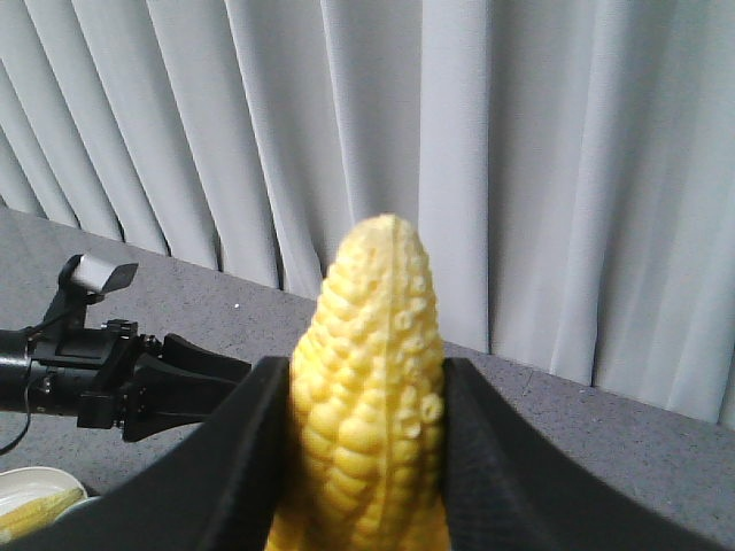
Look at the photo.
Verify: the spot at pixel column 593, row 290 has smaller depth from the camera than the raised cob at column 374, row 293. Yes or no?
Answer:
No.
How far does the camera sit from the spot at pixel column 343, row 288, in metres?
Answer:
0.114 m.
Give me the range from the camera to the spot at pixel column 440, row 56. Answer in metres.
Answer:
0.539 m.
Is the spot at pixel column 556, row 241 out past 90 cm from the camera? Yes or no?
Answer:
No.
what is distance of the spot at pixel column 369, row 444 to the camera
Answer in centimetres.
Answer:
10.6 cm.
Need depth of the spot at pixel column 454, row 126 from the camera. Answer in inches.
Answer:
22.5 in.
